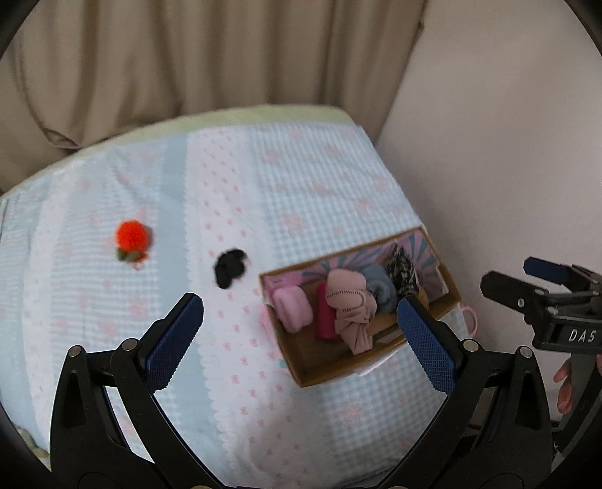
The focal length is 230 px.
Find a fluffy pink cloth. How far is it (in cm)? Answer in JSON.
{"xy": [348, 294], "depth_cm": 34.1}
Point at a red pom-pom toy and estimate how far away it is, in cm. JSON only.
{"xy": [132, 238], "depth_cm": 36.3}
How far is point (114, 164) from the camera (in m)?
0.48
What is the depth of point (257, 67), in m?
0.58
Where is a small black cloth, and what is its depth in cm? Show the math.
Location: (228, 267)
Opposite edges: (219, 256), (238, 277)
Size in the image = sqrt((238 - 219)^2 + (277 - 256)^2) = 28 px
Actual size ≈ 5.0 cm
Depth = focal length * actual size / size in the image = 230 * 5.0 / 28 = 41.1 cm
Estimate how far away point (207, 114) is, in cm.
61.3
